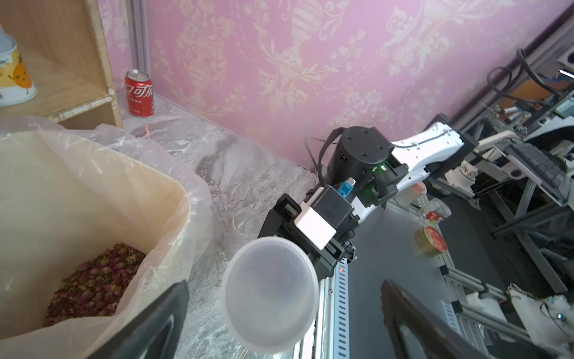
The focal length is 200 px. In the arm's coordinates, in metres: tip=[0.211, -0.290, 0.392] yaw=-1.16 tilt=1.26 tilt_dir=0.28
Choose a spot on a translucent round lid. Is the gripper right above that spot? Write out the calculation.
Translucent round lid: at (276, 327)
Going straight down, the gripper lands at: (262, 309)
Error right in the image ≈ 0.007 m
Error up in the image ≈ -0.009 m
Image right, in the arm's axes = (cos(yaw), sin(yaw)) = (cos(-1.16), sin(-1.16)) = (0.399, -0.917)
Image up, in the arm's axes = (-sin(yaw), cos(yaw)) = (0.917, 0.399)
Move = error right × image right + error up × image up = 0.007 × (0.399, -0.917) + (-0.009) × (0.917, 0.399) = (-0.005, -0.010) m
Goal = tip + move = (0.211, -0.290) + (-0.005, -0.010) = (0.206, -0.300) m
Distance to move = √((-0.005)² + (-0.010)²) = 0.011 m
Lined up (within 0.02 m)? 0.011 < 0.02, so yes
